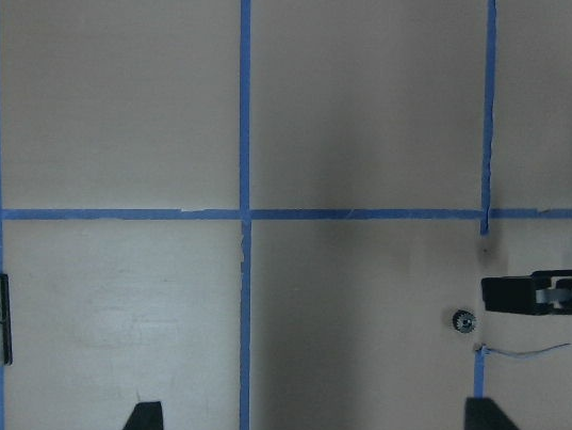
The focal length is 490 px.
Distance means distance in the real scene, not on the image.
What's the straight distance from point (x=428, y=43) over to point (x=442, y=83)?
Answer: 4.2 centimetres or so.
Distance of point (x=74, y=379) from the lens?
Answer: Maybe 47.8 centimetres.
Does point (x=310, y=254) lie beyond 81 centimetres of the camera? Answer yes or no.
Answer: No.
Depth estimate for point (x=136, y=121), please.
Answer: Depth: 47.9 centimetres.
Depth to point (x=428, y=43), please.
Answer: 49.9 centimetres, roughly.
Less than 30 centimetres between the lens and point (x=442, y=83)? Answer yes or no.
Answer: No.
